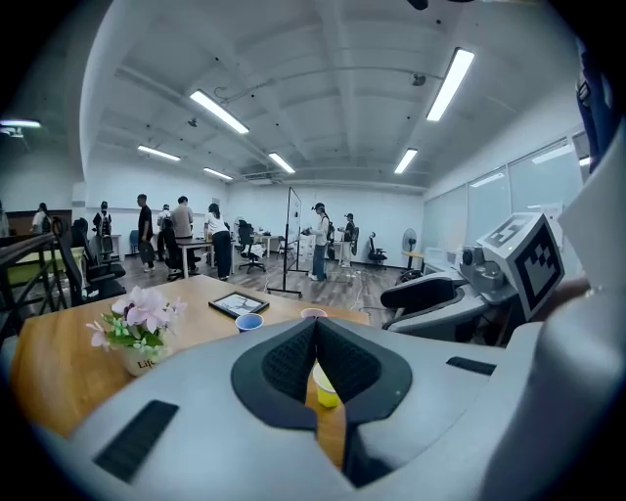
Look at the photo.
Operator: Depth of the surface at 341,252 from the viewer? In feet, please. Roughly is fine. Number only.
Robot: 16
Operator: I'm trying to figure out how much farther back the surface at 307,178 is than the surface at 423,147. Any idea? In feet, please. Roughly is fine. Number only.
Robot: 7
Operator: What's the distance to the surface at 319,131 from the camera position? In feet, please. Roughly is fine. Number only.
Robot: 11
